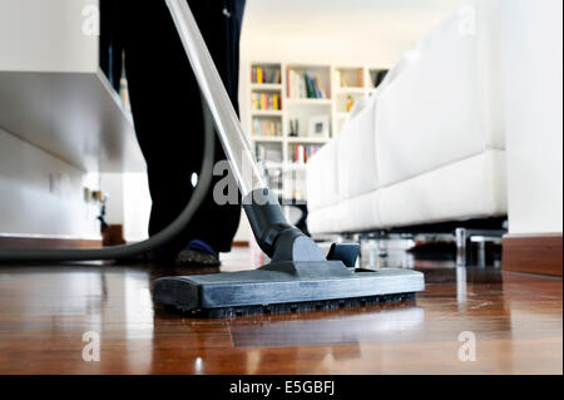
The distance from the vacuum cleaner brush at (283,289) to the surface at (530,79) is 0.60 m.
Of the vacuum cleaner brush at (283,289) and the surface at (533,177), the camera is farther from the surface at (533,177).
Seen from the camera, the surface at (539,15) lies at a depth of 1.25 m.
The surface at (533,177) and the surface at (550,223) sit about 0.08 m from each other.
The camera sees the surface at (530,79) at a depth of 1.28 m.
